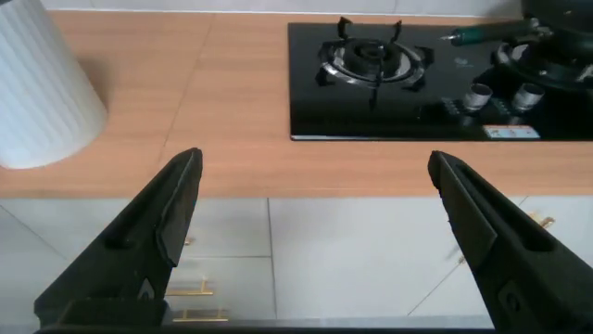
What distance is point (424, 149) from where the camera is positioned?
450 mm

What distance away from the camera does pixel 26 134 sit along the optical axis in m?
0.40

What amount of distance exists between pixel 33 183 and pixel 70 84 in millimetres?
145

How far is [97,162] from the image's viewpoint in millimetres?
431

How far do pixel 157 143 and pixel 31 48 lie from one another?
0.571 ft

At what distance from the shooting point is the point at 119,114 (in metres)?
0.48

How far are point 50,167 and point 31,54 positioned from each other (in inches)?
6.30

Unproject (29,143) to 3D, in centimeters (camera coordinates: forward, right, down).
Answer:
(40.6, -35.9, -3.1)

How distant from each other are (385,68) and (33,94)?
530 millimetres

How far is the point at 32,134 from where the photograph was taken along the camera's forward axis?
1.308 ft

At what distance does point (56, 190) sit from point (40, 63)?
6.47 inches

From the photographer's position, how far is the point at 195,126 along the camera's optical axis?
0.46m

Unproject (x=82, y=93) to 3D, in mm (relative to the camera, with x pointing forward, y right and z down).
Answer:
(417, -296, -101)

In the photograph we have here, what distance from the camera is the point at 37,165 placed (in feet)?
1.40

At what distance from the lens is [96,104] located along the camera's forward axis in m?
0.45

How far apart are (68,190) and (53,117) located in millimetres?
99

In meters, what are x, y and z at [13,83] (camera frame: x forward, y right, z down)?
(0.349, -0.326, -0.096)

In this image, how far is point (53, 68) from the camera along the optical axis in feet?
1.22
